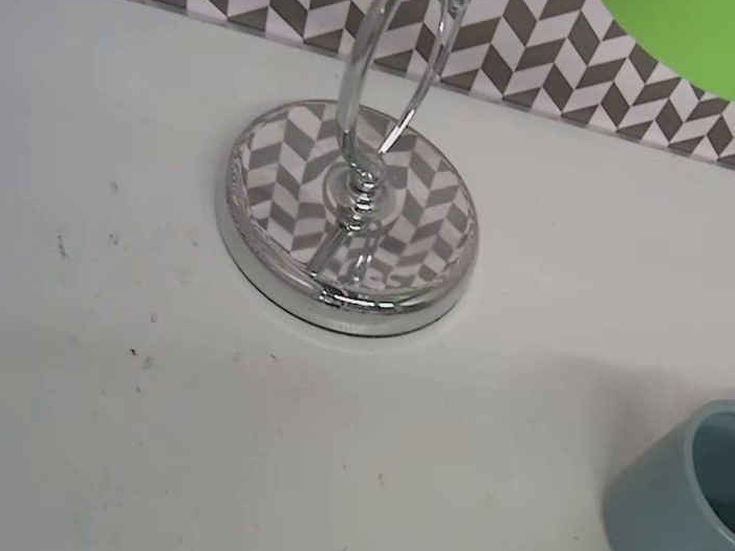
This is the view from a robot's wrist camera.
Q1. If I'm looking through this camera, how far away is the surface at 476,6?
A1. 19 inches

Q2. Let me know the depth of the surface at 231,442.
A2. 13 inches

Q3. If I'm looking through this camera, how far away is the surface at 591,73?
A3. 21 inches

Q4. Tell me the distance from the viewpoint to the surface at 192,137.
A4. 16 inches

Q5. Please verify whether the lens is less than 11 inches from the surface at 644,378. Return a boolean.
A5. False

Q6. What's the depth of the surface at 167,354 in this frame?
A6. 13 inches

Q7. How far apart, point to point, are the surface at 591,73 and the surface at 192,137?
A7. 11 inches

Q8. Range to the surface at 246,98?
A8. 18 inches

